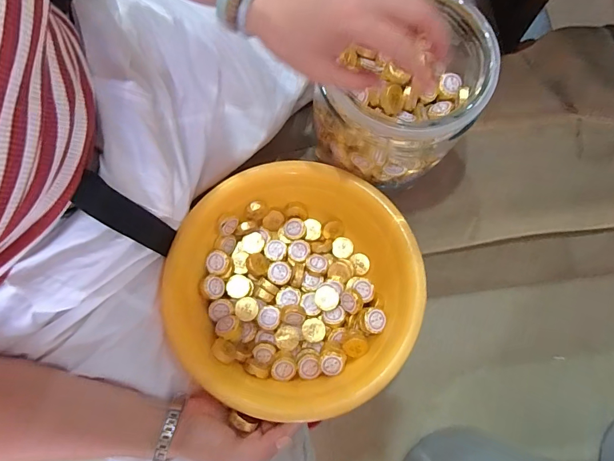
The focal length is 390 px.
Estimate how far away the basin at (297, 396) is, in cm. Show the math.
Endpoints: (159, 290), (426, 290)
Actual span ≈ 32.5 cm
Span in the image = 426 - 159 = 267 px
Depth = focal length · actual span / span in the image = 390 · 32.5 / 267 = 47.5 cm
